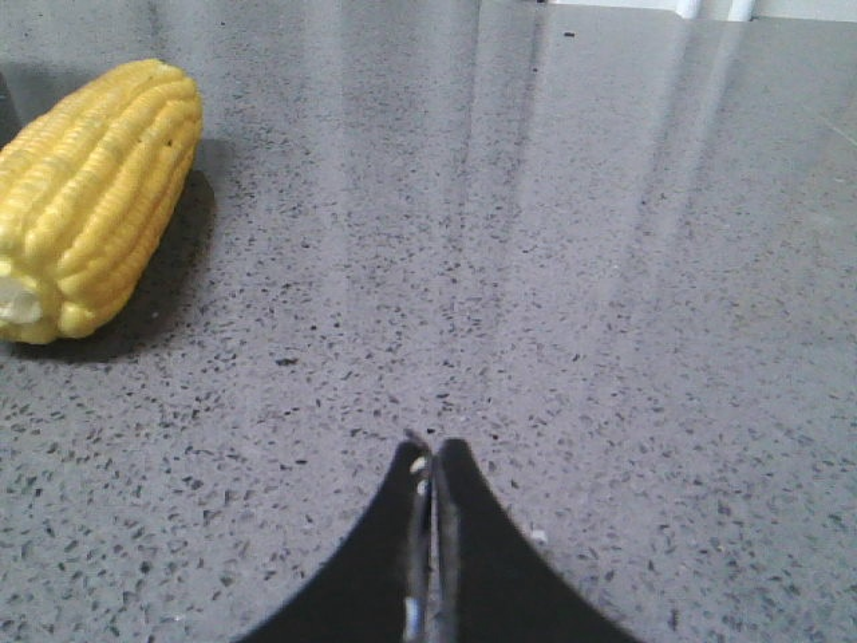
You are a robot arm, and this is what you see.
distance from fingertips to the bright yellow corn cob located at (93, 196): 13 cm
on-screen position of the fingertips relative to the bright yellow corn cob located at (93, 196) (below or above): below
